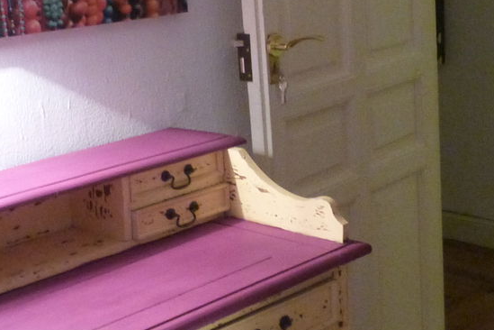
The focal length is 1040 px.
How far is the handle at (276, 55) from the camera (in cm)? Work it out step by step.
Edges: (266, 39), (323, 39)
Physical size ≈ 12.9 cm
Size in the image = 323 − 266 = 57 px
Depth = focal length × physical size / size in the image = 1040 × 12.9 / 57 = 235.4 cm
